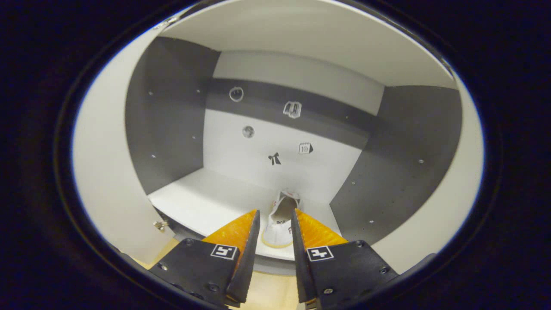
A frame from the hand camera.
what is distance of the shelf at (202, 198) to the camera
about 32.0cm
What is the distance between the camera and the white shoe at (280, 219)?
about 23.4cm
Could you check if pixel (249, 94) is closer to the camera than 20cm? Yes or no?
no
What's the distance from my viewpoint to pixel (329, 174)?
about 40.3cm
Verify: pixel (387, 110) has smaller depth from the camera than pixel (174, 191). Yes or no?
yes
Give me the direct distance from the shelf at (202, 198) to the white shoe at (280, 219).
about 22.5cm
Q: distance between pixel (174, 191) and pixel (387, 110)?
about 60.9cm
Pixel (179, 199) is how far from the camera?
about 27.3cm
